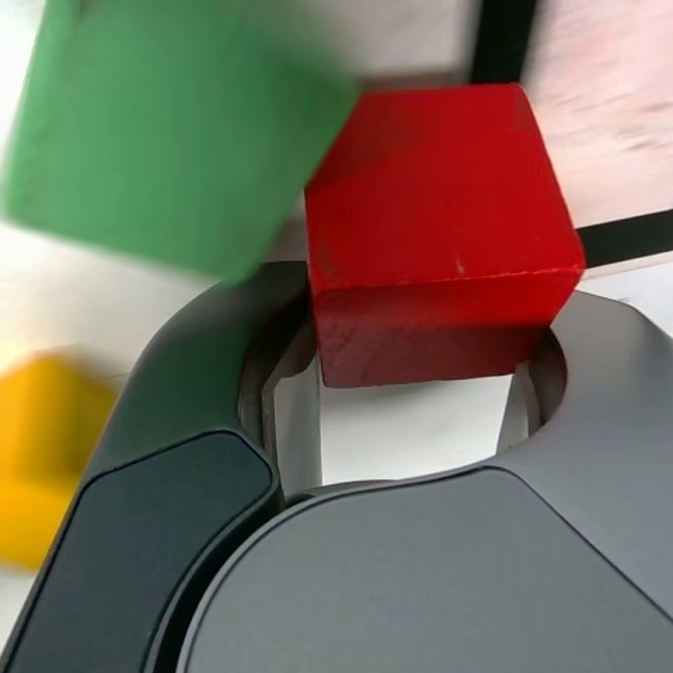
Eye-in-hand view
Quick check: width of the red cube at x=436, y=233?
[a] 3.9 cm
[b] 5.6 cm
a

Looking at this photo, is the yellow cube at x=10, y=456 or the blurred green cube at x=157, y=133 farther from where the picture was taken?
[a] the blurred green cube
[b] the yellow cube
b

